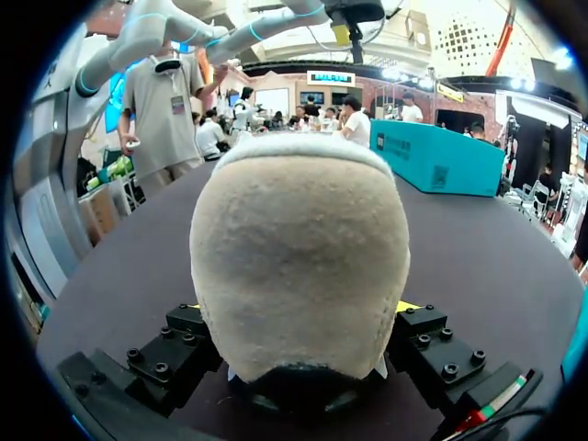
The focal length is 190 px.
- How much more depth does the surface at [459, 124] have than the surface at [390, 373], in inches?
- roughly 136.8 in
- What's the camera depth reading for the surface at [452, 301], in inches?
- roughly 4.9 in
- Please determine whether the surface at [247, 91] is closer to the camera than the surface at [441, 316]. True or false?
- false
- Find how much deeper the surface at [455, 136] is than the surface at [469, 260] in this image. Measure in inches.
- roughly 4.3 in
